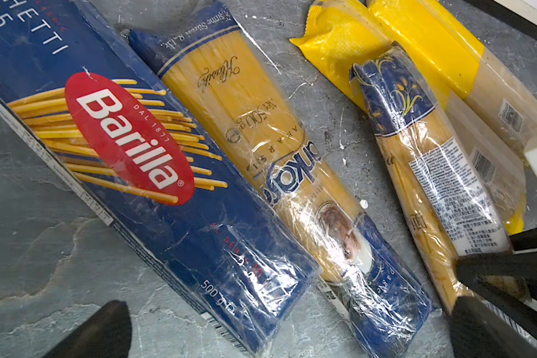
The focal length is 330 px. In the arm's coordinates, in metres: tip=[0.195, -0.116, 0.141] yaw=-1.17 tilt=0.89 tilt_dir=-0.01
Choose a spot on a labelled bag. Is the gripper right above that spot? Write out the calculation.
Labelled bag: at (203, 58)
Going straight down, the gripper lands at: (208, 290)
Gap right in the picture: about -0.012 m
Gap up in the picture: about 0.131 m
Picture right, in the arm's axes = (cos(yaw), sin(yaw)) = (cos(-1.17), sin(-1.17)) = (0.390, -0.921)
Picture up, in the arm's axes = (-sin(yaw), cos(yaw)) = (0.921, 0.390)
Move = gap right * picture right + gap up * picture up = -0.012 * (0.390, -0.921) + 0.131 * (0.921, 0.390) = (0.116, 0.062) m
Goal = tip + move = (0.195, -0.116) + (0.116, 0.062) = (0.311, -0.054) m
Length of the move = sqrt(0.116^2 + 0.062^2) = 0.132 m
Lined up (within 0.02 m)? 0.132 >= 0.02, so no
